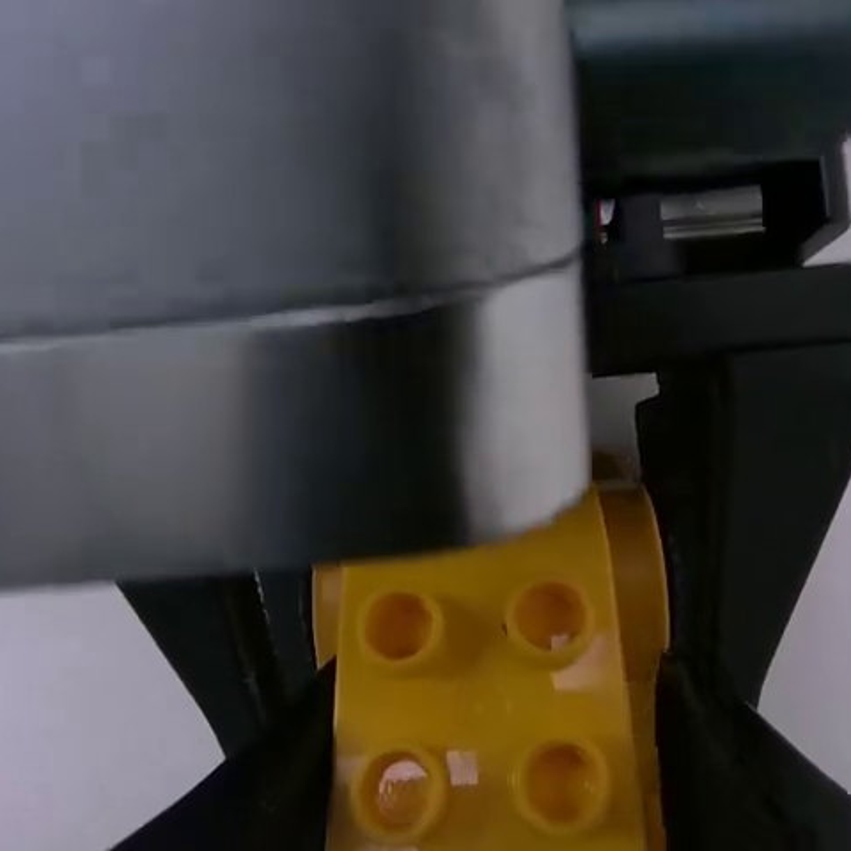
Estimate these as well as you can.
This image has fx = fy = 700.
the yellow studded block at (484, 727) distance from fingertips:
0.7 inches
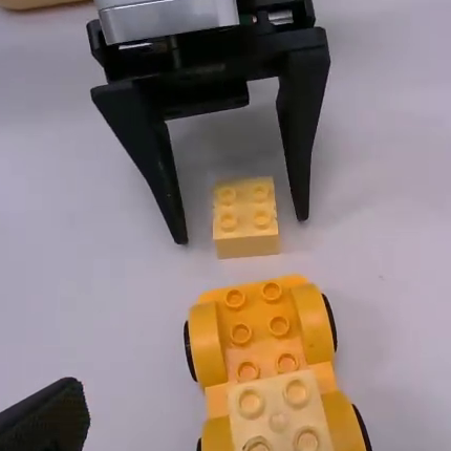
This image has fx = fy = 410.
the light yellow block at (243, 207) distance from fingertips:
4.9 inches
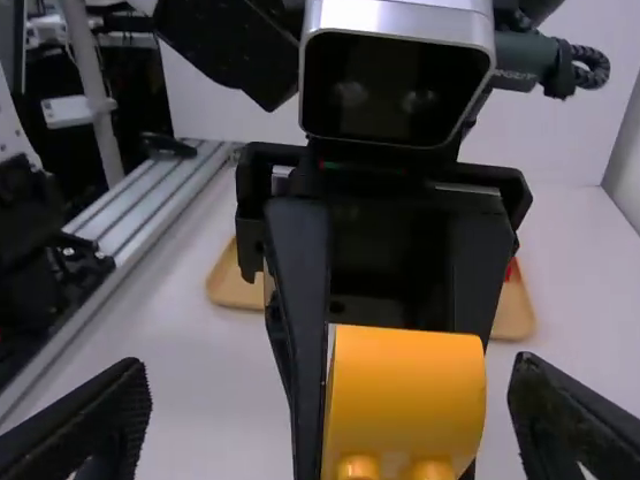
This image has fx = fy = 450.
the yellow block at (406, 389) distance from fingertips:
0.6 inches
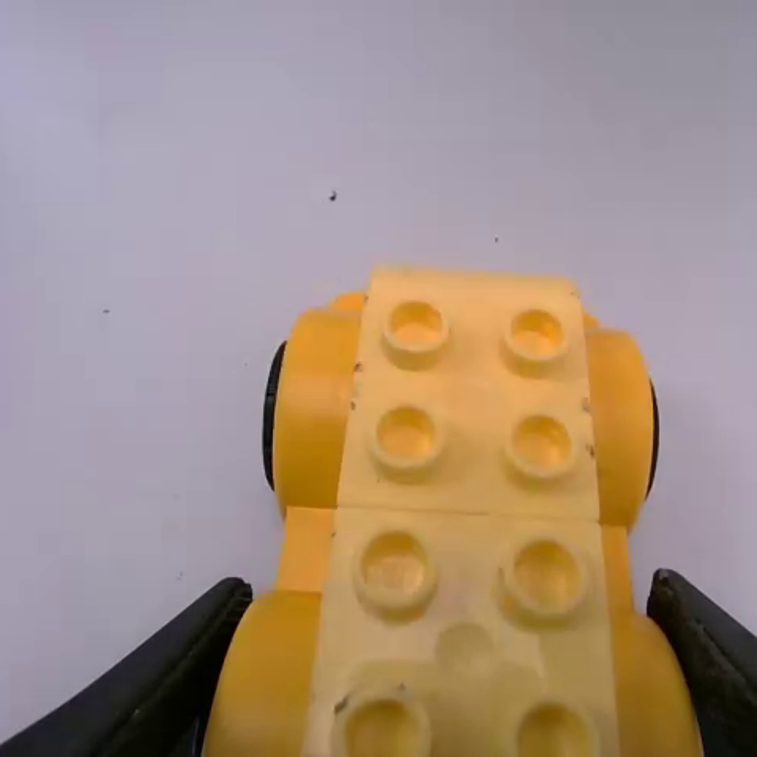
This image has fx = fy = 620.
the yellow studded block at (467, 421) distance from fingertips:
1.5 inches
